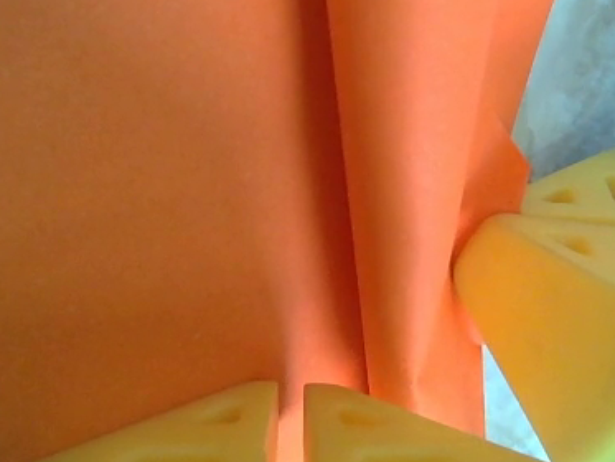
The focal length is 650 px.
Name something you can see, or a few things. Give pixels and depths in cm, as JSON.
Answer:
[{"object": "orange paper", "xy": [98, 104], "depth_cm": 5.8}]

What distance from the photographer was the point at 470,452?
0.071m

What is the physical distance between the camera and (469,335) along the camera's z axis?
0.370 feet

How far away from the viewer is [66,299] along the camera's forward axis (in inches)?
2.50

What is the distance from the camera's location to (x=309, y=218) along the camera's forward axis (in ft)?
0.269

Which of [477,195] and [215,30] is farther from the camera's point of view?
[477,195]

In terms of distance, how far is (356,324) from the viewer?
9.8cm

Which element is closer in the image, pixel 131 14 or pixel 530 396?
pixel 131 14

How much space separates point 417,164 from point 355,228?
0.013 metres

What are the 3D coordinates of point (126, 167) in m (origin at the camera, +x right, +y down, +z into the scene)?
(-0.018, -0.006, 0.062)

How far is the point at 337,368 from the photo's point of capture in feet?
0.327

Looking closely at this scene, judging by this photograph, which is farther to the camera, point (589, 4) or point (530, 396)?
point (589, 4)

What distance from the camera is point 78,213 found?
6.1cm

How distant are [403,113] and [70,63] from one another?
0.039 m

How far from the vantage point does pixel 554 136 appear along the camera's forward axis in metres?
0.127

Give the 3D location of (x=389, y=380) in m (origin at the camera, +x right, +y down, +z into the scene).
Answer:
(0.013, 0.023, 0.103)

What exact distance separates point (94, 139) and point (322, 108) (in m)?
0.028

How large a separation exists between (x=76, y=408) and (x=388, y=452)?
0.111 feet
